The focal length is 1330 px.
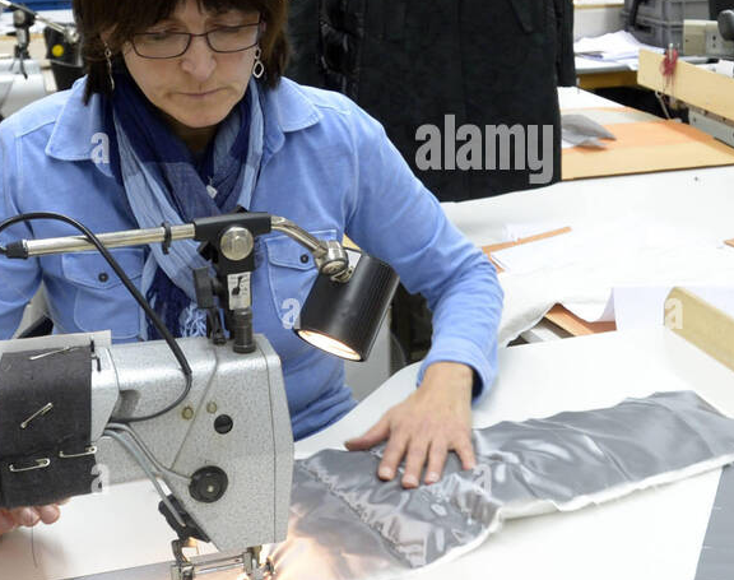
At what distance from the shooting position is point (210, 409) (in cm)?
123

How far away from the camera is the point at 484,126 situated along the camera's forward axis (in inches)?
112

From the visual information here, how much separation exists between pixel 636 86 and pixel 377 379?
2.26 meters

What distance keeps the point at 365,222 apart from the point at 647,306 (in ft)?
1.66

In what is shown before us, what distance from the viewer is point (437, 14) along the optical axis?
2762 millimetres

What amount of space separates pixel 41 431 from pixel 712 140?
2541 mm

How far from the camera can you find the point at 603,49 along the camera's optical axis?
4711mm

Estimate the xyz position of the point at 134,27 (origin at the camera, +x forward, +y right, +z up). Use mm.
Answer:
(1472, -254, 289)

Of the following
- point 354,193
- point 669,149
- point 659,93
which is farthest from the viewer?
point 659,93

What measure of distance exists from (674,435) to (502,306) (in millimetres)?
395

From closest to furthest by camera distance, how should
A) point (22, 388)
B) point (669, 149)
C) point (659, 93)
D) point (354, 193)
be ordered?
point (22, 388) → point (354, 193) → point (669, 149) → point (659, 93)

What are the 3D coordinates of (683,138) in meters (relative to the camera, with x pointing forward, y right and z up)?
(3.38, 0.82, 0.39)

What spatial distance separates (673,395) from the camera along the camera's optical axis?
1.66 meters

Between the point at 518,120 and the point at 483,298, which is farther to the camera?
the point at 518,120

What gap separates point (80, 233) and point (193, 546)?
0.33 meters

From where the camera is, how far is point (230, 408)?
48.4 inches

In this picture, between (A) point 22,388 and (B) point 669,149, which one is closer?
(A) point 22,388

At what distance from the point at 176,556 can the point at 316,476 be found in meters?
0.27

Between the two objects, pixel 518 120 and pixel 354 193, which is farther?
pixel 518 120

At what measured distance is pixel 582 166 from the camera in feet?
10.3

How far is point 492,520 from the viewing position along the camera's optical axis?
1379 mm

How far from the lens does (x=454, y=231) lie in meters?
1.88

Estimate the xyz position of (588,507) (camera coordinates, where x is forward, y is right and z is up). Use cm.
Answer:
(142, 24, -23)
